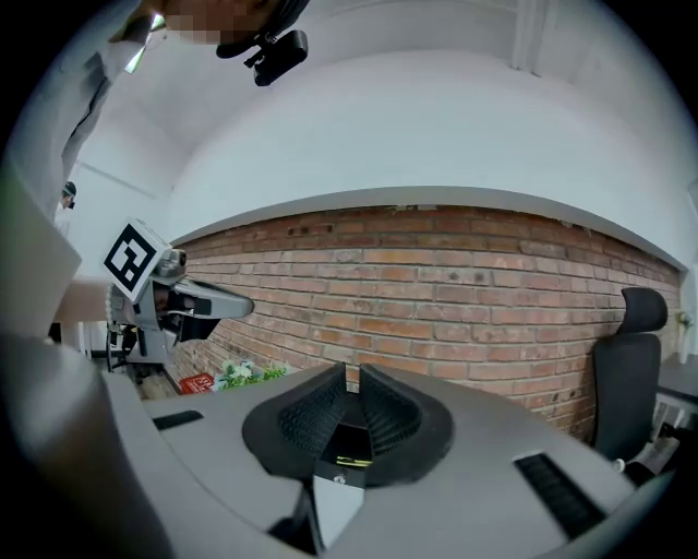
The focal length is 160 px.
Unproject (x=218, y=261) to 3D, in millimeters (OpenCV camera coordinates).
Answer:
(-875, -109, 927)

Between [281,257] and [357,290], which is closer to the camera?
[357,290]

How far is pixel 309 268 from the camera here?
0.675 meters

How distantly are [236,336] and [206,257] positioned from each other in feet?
2.307

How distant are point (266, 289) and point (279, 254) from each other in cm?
17.8

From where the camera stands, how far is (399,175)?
456 mm

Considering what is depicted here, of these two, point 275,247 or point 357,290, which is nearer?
point 357,290

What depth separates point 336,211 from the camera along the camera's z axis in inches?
26.90

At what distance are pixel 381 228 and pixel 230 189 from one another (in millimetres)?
821

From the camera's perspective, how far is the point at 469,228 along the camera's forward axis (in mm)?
504

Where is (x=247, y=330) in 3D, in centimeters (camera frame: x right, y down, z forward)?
(-52.1, 26.6, 73.6)

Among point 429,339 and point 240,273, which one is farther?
point 240,273

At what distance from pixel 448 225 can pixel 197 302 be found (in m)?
0.692

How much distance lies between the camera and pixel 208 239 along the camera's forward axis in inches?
40.47

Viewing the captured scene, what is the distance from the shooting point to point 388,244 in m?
0.586

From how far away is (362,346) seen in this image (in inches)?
21.54

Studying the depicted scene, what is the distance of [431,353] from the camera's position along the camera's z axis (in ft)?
1.559

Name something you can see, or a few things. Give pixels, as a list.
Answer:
- box (340, 438)
